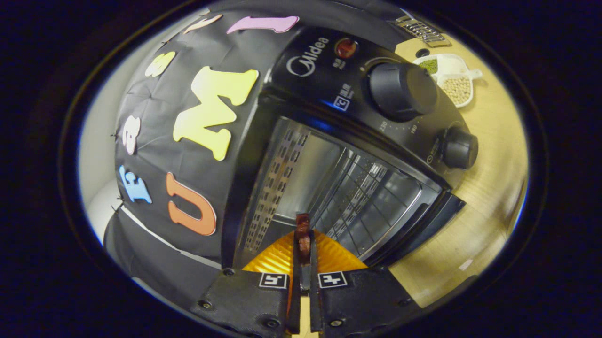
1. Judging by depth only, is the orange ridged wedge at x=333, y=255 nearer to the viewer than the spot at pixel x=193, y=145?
yes
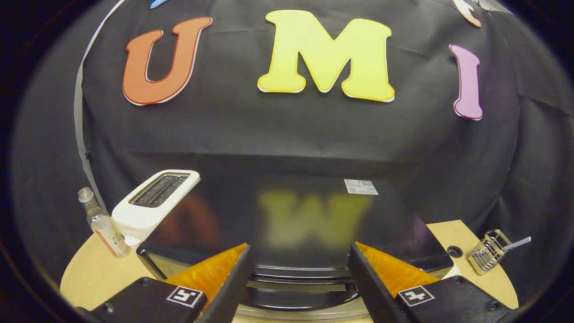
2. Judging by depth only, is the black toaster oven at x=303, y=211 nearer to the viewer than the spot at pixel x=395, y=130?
yes
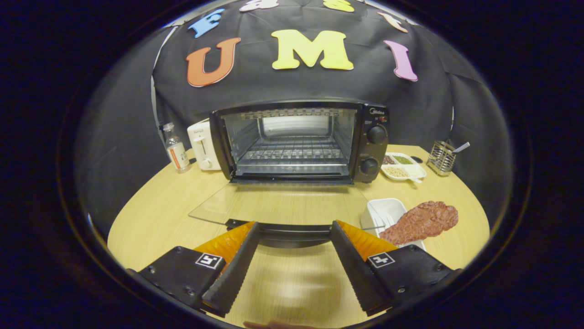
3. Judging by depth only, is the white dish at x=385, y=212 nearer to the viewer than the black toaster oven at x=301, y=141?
yes
